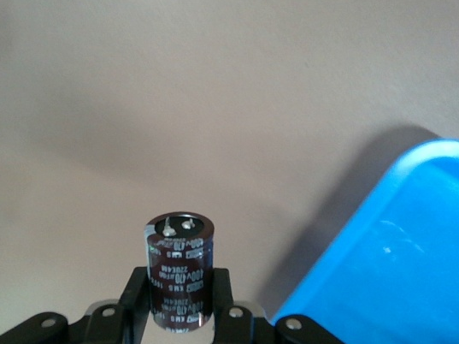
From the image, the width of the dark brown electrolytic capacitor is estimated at 2.8 cm.
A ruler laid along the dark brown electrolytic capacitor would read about 5.3 cm.
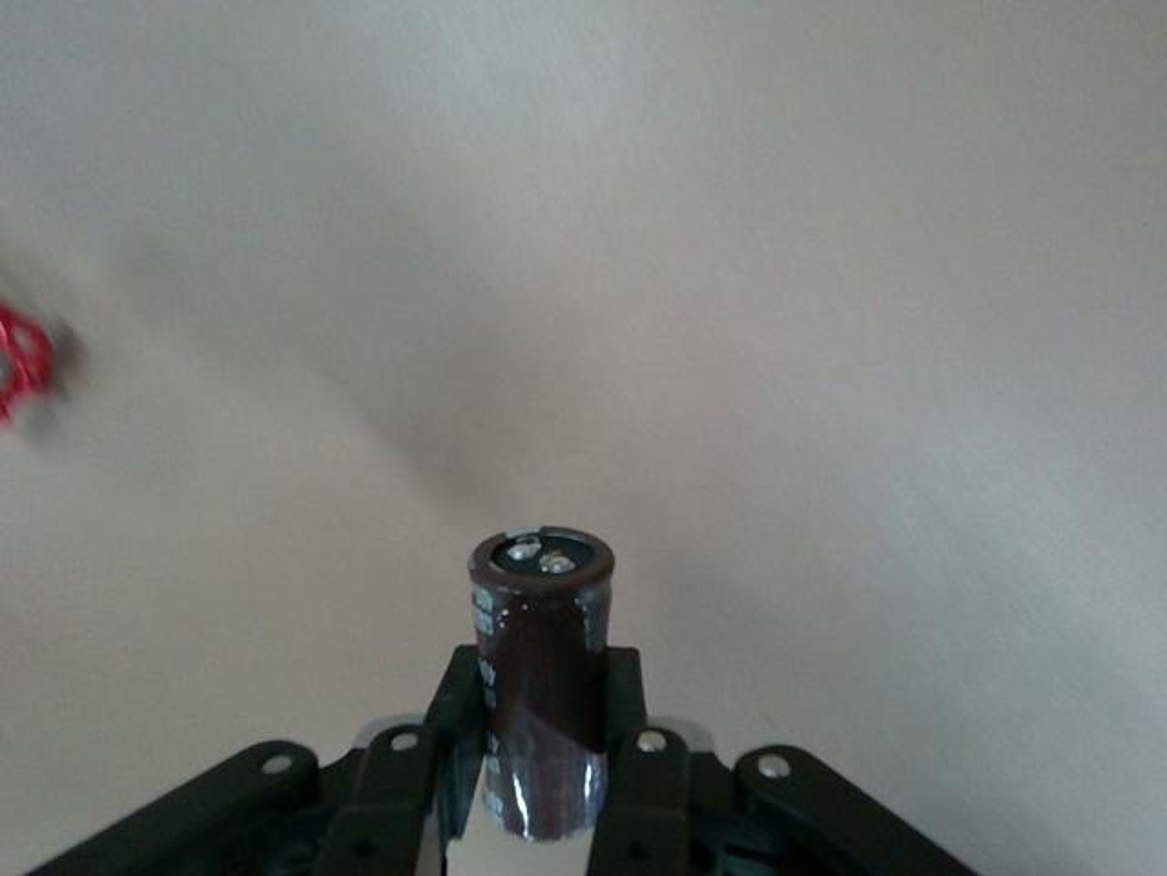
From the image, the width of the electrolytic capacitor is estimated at 2.5 cm.
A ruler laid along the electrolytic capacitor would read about 6.6 cm.
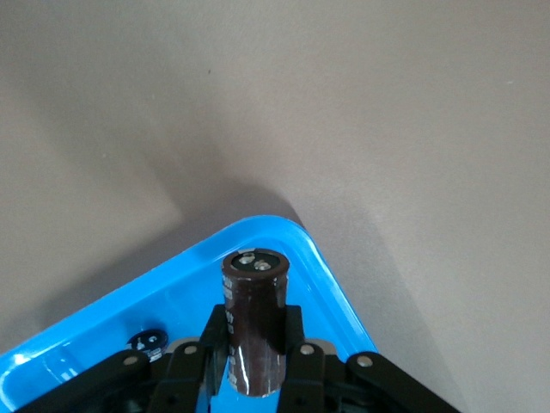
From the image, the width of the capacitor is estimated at 2.5 cm.
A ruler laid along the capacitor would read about 6.7 cm.
